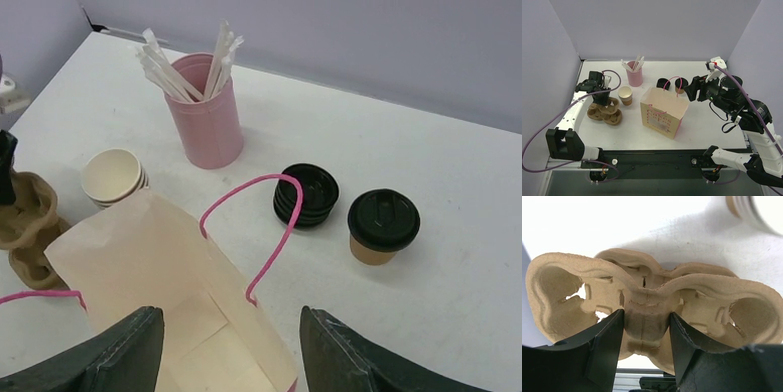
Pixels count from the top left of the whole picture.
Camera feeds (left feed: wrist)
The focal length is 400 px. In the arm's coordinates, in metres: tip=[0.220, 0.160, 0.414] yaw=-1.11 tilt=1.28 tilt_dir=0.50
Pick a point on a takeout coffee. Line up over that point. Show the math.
Takeout coffee: pixel (382, 227)
Going straight down, the gripper lands at: (269, 377)
Error right in the image ≈ 0.151 m
Error up in the image ≈ 0.169 m
Image right, in the arm's axes = (cos(yaw), sin(yaw)) = (cos(-1.11), sin(-1.11)) = (0.445, -0.896)
Image up, in the arm's axes = (-sin(yaw), cos(yaw)) = (0.896, 0.445)
Move = error right × image right + error up × image up = 0.151 × (0.445, -0.896) + 0.169 × (0.896, 0.445) = (0.219, -0.060) m
Target = tip + move = (0.220, 0.160) + (0.219, -0.060) = (0.439, 0.100) m
Distance to move = √(0.219² + (-0.060)²) = 0.227 m
Already lined up (within 0.02 m)? 0.227 ≥ 0.02, so no
